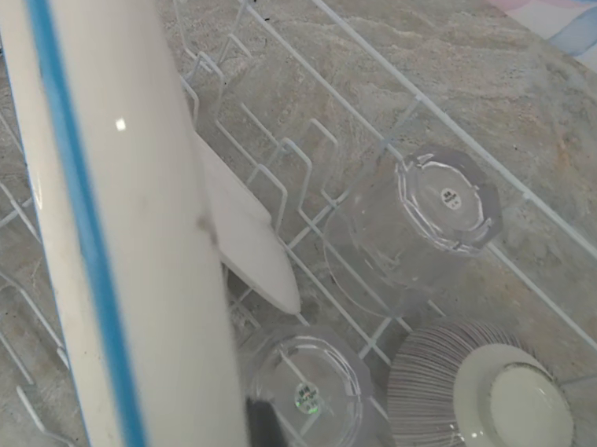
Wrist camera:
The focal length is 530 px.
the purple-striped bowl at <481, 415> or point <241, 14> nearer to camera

The purple-striped bowl at <481, 415>.

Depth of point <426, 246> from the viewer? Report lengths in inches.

About 13 inches.

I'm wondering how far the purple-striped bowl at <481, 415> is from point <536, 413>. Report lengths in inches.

About 1 inch.

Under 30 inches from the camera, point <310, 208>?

Yes.

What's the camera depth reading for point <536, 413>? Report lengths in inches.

About 13 inches.

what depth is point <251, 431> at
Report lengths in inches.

About 3 inches.

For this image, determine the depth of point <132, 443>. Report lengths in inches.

About 3 inches.

